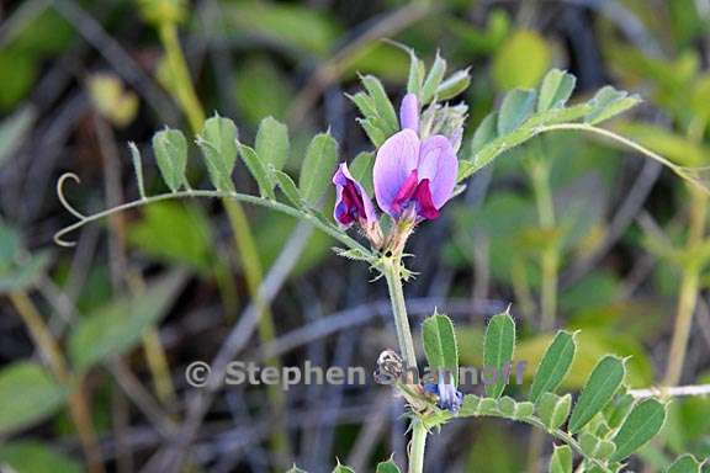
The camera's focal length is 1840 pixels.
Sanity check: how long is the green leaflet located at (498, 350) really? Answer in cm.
1.7
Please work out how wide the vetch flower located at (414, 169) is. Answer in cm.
1.6
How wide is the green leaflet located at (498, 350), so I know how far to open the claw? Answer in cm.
0.6
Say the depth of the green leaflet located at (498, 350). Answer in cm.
36.4
